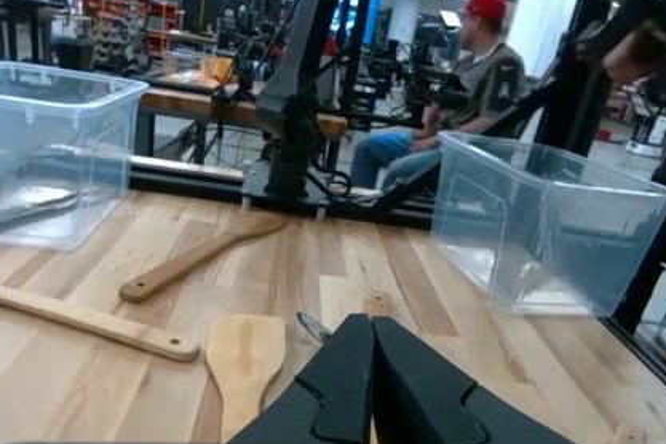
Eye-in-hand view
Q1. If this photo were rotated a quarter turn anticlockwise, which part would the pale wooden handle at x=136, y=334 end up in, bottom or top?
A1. bottom

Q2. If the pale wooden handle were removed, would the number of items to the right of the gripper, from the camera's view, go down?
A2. no

